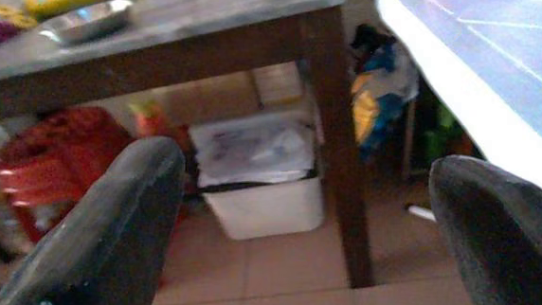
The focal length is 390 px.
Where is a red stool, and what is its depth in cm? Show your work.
Location: (48, 166)
Endpoints: (10, 204), (104, 111)
Apparent span = √((104 - 10)² + (204 - 111)²) = 132 px
Physical span ≈ 30.1 cm
Depth = focal length · physical span / apparent span = 390 · 30.1 / 132 = 88.9 cm
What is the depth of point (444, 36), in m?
0.305
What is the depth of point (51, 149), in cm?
87.9
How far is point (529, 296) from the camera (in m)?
0.066
